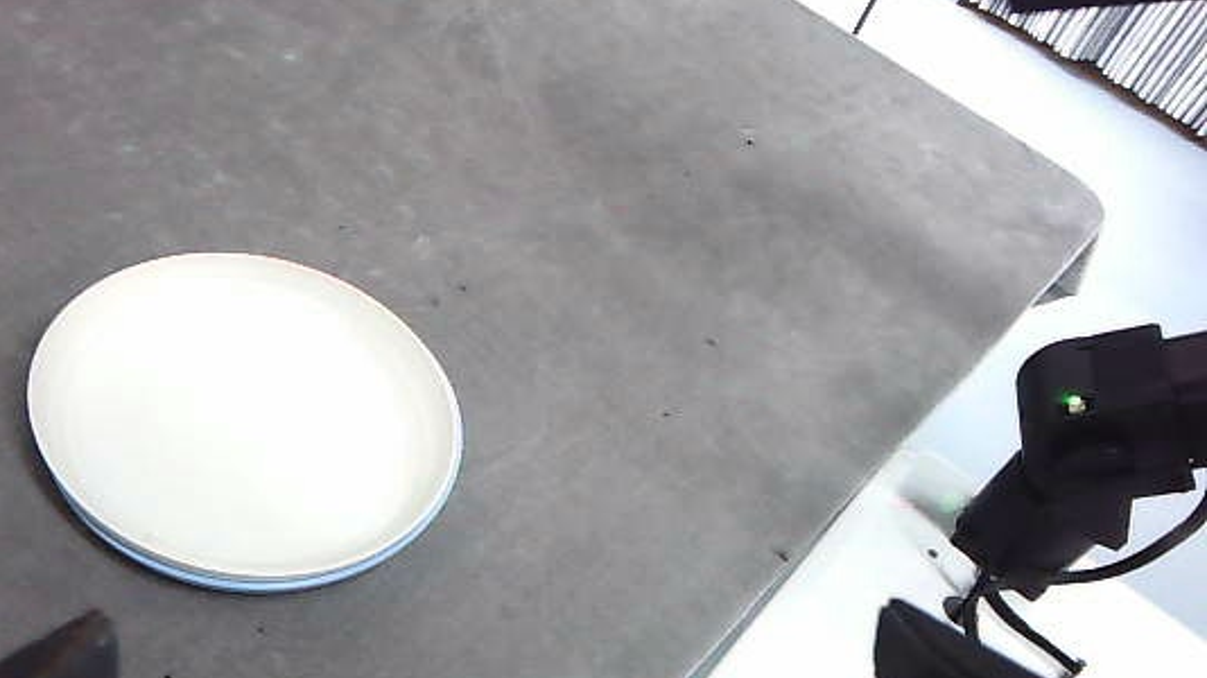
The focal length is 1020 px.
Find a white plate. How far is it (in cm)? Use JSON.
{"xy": [240, 414], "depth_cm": 52.9}
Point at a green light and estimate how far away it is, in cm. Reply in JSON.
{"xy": [1074, 403], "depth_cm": 51.2}
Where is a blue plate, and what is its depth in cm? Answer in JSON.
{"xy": [301, 581], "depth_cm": 47.1}
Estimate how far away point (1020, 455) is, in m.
0.553
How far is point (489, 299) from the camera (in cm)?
64.1
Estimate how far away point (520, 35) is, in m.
0.876
